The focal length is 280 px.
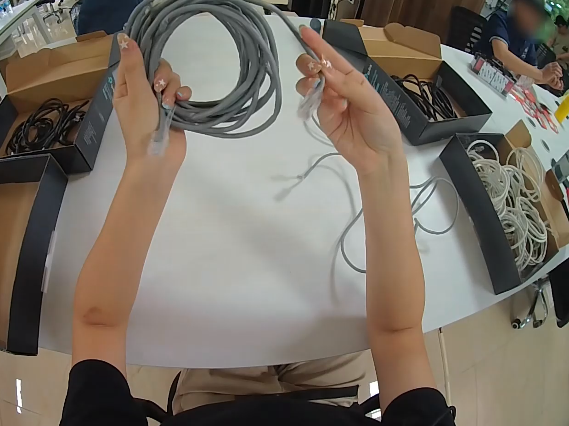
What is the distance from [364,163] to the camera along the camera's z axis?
0.791 feet

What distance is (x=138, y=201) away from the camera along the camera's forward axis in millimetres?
219

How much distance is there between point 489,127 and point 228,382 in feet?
3.181

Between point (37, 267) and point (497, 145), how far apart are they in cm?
96.8

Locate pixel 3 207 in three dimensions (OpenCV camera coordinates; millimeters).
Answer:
(-540, 3, 342)

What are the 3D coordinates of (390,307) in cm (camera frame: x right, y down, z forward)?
(12.7, 11.1, 30.3)

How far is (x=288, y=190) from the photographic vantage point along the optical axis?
467mm

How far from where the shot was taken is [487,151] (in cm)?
58.2

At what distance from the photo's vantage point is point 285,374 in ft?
1.679

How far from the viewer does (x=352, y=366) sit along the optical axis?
485 mm

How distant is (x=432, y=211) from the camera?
495mm

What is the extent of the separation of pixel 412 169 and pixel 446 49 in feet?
2.706

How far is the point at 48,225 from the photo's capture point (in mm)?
342

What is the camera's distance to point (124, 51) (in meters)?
0.159

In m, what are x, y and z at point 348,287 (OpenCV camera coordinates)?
(0.099, 0.113, 0.409)
